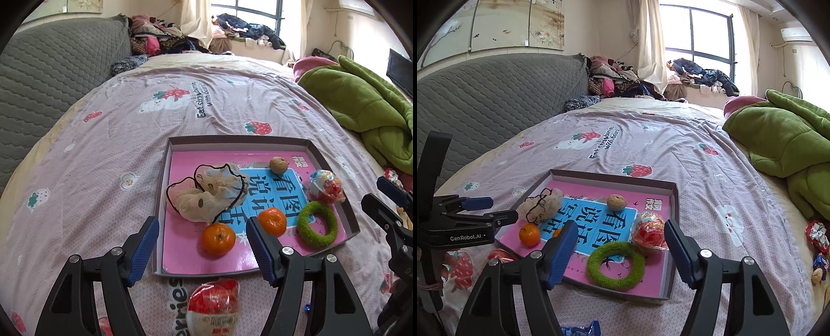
So how much further back is the box tray at pixel (x=164, y=165) than the red-wrapped snack at pixel (x=213, y=305), then?
A) 13.7 cm B) 4.4 cm C) 24.2 cm D) 7.8 cm
A) 13.7 cm
Checking: how far is the spot at (x=313, y=99) from my camera right now?
A) 154.3 cm B) 25.6 cm C) 84.7 cm D) 46.6 cm
D) 46.6 cm
Range to the bedspread at pixel (x=103, y=155)?
A) 51.0 cm B) 8.0 cm C) 14.8 cm D) 27.5 cm
D) 27.5 cm
Say how much deeper the spot at (x=137, y=134) sits than the walnut at pixel (x=278, y=165).
A) 3.7 cm B) 7.5 cm
B) 7.5 cm
Which of the spot at (x=75, y=223) and the spot at (x=208, y=112) is the camera farther from?
A) the spot at (x=75, y=223) B) the spot at (x=208, y=112)
B) the spot at (x=208, y=112)
camera to the spot at (x=273, y=99) longer than camera to the spot at (x=239, y=185)?
A) Yes B) No
A) Yes
What's the depth of the spot at (x=336, y=143) in this frame?
A) 19.7 cm B) 6.7 cm C) 11.5 cm D) 33.7 cm
D) 33.7 cm
